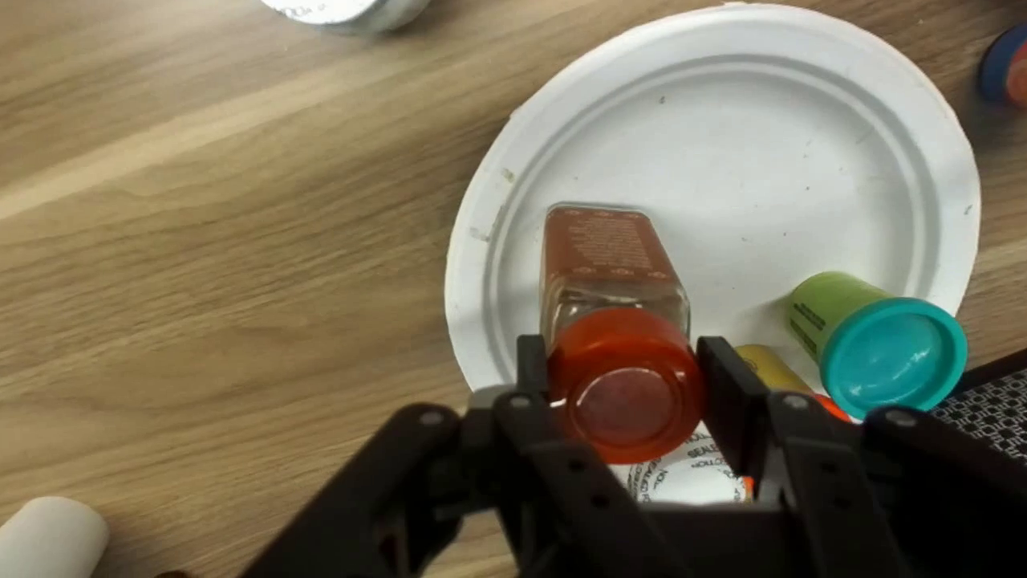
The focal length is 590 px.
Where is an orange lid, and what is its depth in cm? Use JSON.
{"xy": [626, 376], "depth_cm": 15.2}
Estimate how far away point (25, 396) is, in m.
0.277
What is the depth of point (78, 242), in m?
0.245
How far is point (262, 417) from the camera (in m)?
0.288
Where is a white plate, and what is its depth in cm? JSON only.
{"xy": [743, 121], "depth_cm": 23.1}
